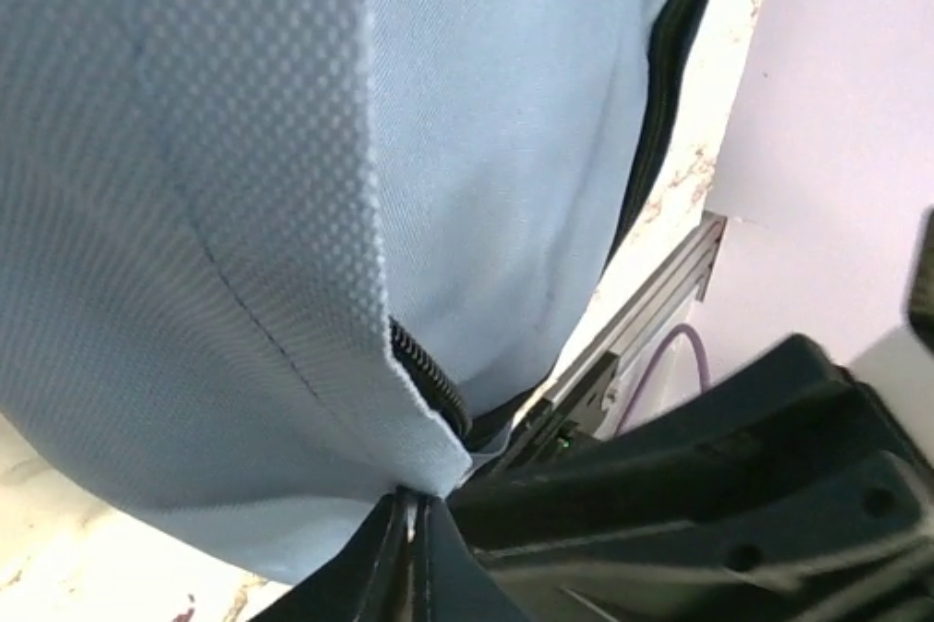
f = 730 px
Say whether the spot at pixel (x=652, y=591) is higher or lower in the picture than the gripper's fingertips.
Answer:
Lower
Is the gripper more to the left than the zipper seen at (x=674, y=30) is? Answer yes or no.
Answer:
Yes
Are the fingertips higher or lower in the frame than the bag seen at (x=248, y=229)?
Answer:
Lower
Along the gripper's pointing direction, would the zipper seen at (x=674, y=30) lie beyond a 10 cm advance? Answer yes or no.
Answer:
Yes
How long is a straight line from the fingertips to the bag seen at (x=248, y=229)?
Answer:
Approximately 7.8 cm
